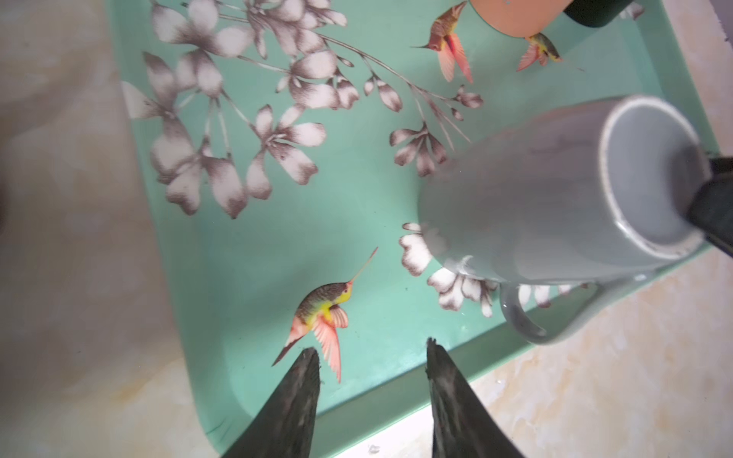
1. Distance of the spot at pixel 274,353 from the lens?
14.5 cm
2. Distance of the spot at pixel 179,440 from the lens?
13.2 cm
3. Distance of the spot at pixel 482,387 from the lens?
17.6 cm
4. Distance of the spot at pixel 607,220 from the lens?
8.1 cm
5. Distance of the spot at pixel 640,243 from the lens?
8.0 cm
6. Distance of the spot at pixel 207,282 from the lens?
14.1 cm
